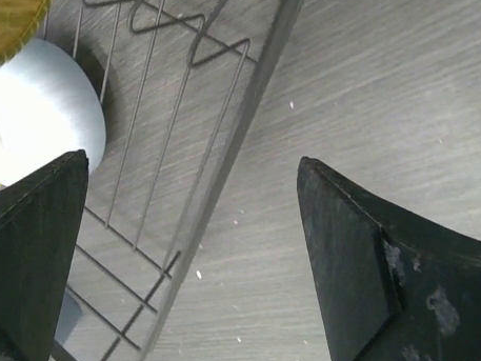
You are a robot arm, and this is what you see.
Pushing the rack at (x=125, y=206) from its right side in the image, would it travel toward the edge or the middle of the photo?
the edge

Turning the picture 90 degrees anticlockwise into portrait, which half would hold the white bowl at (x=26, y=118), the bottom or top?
bottom

